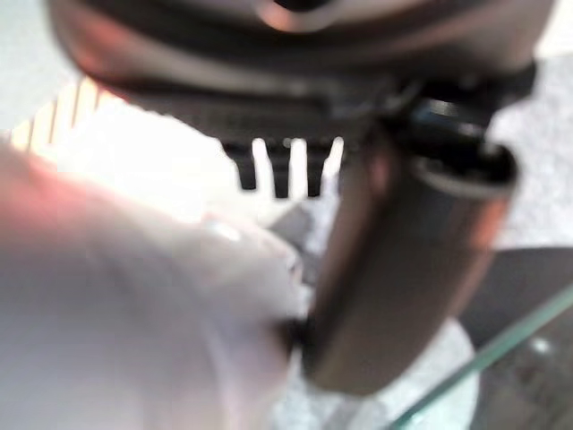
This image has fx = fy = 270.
Let me know the depth of point <128, 212>. Round it.
Roughly 7 cm.
Work out whether point <449, 245> or point <226, 317> is the more distant one.
Point <226, 317> is further.
Range to point <517, 205>? Round it.
Somewhere near 50 cm.
How far back from the lens is point <363, 347>? Round it.
Close to 8 cm.
Measure the straight-line distance from point <128, 212> to point <363, 347>. Round it.
Estimated: 7 cm.
Has point <308, 323> got more than 6 cm of space between it and the camera?
Yes.
